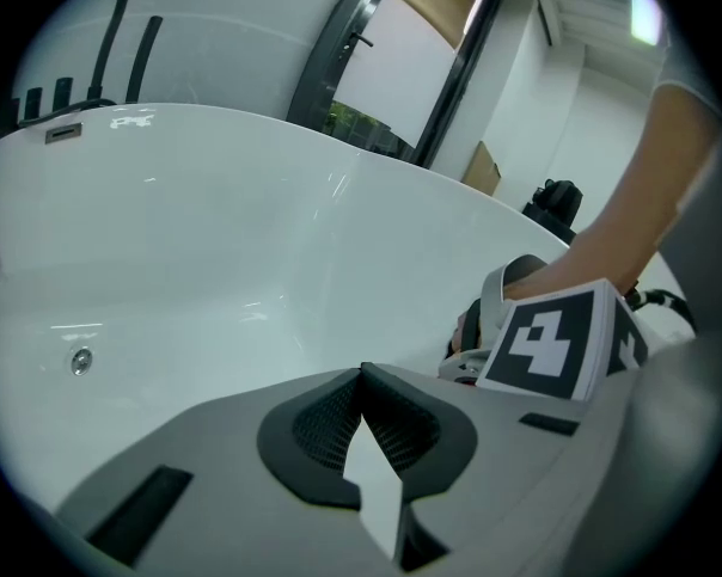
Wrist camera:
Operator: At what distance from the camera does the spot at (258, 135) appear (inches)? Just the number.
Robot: 10.0
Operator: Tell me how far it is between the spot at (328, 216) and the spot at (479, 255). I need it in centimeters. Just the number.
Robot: 33.5
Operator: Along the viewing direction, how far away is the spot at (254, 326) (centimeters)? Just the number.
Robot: 39.0
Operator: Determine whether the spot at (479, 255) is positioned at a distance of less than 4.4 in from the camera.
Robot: No
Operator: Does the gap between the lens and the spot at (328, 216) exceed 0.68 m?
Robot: No
